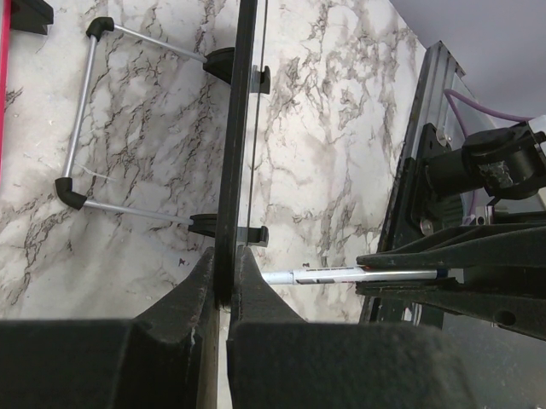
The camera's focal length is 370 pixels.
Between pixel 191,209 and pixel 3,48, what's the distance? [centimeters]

Approximately 16.9 cm

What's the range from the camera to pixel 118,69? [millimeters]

Approximately 294 mm

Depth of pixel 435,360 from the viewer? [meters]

Approximately 0.033 m

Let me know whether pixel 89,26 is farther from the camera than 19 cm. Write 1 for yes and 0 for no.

1

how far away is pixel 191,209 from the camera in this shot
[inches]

Approximately 12.1 in

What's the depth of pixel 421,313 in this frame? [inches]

Approximately 18.8 in

